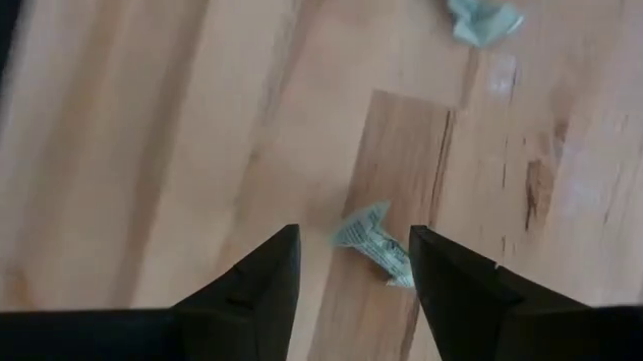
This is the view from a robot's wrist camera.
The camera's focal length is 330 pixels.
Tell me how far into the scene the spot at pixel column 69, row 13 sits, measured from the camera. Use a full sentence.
From where the picture was taken, the spot at pixel column 69, row 13 is about 18.5 cm away.
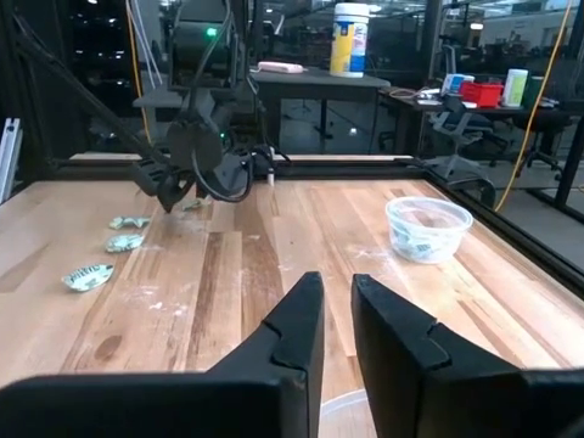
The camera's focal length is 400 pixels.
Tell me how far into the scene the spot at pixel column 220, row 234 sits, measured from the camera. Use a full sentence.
From where the picture was taken, the spot at pixel column 220, row 234 is about 53.7 cm away.
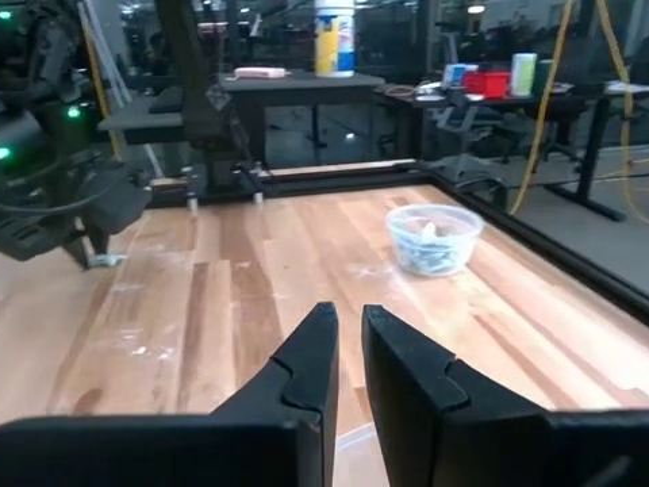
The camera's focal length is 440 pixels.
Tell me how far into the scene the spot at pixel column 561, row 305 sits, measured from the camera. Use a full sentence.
From where the picture was taken, the spot at pixel column 561, row 305 is about 43.7 cm away.
